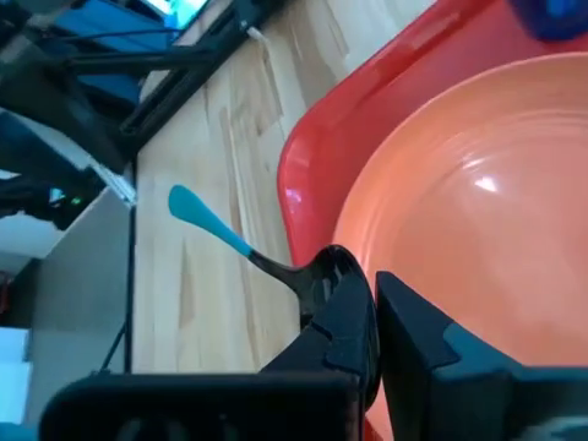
Checking: how far is the spot at pixel column 239, row 332 from my camera right now?
Options: 0.61 m | 0.40 m
0.40 m

Going by depth from the camera, is the spot at pixel column 132, row 82 the nearer one relative to the spot at pixel column 508, row 199?
Options: No | Yes
No

what is distance of the spot at pixel column 239, row 146 to the camera
Options: 1.10 m | 0.50 m | 1.64 m | 0.74 m
0.50 m

Please identify which of the spot at pixel column 464, row 213 and the spot at pixel column 237, row 181 is nearest the camera.
Options: the spot at pixel column 237, row 181 | the spot at pixel column 464, row 213
the spot at pixel column 464, row 213

0.5 m — is the spot at pixel column 516, row 277 closer than that to the camera?
Options: No | Yes
Yes

